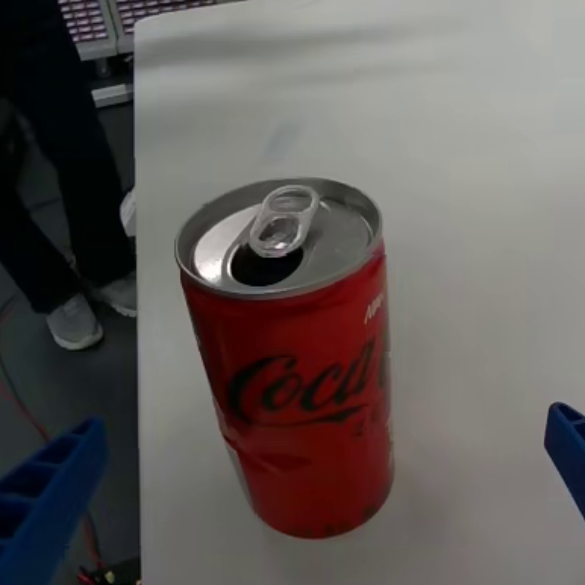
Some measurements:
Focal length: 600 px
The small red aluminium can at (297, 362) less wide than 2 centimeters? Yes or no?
no
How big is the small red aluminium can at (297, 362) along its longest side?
Around 11.0 centimeters long.
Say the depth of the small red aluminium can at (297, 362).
Approximately 14.0 centimeters.
